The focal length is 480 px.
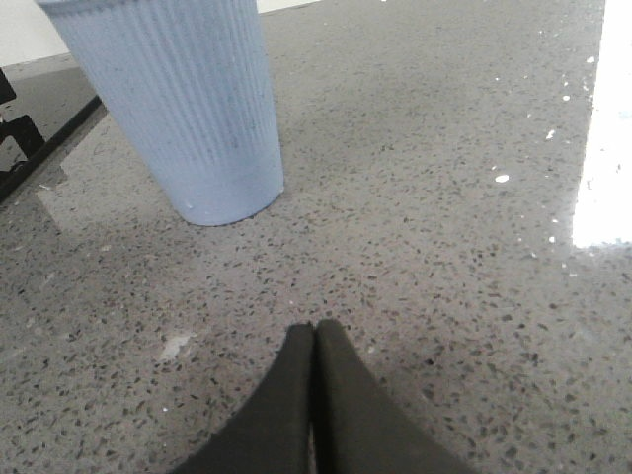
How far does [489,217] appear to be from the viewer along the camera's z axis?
0.645 ft

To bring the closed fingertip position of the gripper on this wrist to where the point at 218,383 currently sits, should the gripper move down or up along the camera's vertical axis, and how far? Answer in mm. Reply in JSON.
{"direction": "down", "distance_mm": 20}

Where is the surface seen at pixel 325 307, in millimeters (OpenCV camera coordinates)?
(2, 29, 176)

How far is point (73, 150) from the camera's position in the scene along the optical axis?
1.122ft

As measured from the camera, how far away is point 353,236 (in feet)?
0.671

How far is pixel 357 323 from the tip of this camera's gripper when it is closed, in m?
0.052

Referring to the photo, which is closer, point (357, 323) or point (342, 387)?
point (342, 387)

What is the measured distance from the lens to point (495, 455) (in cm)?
12.5

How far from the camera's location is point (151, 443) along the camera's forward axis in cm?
14.7

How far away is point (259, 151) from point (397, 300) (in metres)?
0.092

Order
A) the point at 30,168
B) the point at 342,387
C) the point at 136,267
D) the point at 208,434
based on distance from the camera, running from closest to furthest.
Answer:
the point at 342,387
the point at 208,434
the point at 136,267
the point at 30,168

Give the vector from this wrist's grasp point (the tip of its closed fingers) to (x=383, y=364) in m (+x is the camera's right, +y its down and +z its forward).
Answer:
(0.019, 0.012, 0.035)

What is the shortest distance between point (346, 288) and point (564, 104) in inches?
6.44

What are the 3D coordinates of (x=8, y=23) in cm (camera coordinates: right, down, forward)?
(-36.9, -24.1, 57.6)

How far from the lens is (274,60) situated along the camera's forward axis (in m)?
0.412

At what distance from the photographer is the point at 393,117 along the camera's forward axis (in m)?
0.283

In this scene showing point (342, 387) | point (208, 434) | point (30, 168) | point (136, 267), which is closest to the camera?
point (342, 387)

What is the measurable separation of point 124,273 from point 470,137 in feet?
0.588

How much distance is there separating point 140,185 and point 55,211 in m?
0.049

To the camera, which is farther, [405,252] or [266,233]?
[266,233]

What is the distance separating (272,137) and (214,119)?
36 mm

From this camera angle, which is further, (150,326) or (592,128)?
(592,128)

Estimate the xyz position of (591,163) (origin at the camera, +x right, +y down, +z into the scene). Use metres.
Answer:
(0.117, -0.027, 0.211)

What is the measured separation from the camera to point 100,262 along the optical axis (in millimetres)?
227

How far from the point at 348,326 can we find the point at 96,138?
0.271 meters

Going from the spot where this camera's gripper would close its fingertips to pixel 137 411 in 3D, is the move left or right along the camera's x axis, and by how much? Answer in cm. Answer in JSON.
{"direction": "left", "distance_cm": 6.0}

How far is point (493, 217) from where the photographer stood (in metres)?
0.196
